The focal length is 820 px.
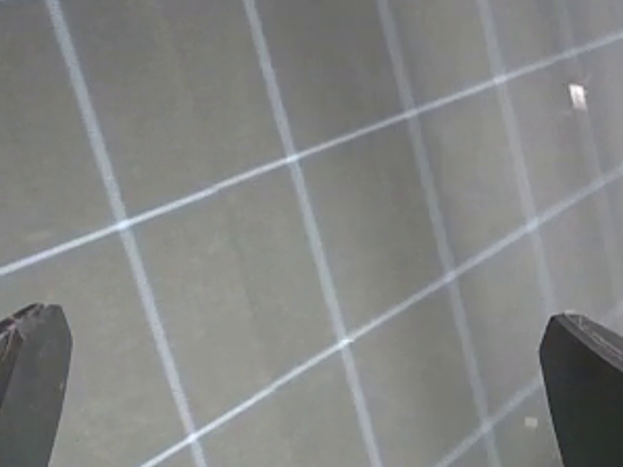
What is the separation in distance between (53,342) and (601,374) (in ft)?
0.30

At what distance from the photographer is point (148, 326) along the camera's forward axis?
1.251 feet

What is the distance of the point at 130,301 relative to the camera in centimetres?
37.6

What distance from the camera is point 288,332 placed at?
1.438 feet

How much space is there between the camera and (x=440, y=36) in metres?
0.53

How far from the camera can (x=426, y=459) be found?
0.51 m

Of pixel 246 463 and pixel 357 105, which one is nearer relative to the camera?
pixel 246 463

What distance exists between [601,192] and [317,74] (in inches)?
12.68

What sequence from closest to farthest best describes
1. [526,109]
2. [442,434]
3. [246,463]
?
[246,463] → [442,434] → [526,109]

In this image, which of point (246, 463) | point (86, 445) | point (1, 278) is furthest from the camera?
point (246, 463)

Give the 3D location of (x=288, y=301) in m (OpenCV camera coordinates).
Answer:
(-0.012, 0.036, 0.439)

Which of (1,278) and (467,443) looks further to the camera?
(467,443)

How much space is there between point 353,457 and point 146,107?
0.23 m

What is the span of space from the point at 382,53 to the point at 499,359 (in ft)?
0.74

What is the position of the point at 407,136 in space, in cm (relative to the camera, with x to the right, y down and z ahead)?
(6.0, -6.0, 50.8)

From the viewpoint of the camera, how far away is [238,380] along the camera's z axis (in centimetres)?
41.6

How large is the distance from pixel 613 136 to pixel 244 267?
408 millimetres

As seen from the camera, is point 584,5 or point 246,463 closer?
point 246,463

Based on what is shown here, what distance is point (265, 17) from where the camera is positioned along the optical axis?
1.428 feet

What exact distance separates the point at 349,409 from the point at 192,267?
0.13m

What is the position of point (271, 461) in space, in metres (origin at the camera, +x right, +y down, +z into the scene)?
(-0.020, 0.119, 0.428)

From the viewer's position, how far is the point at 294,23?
0.45m

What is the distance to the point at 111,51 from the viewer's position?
0.37m
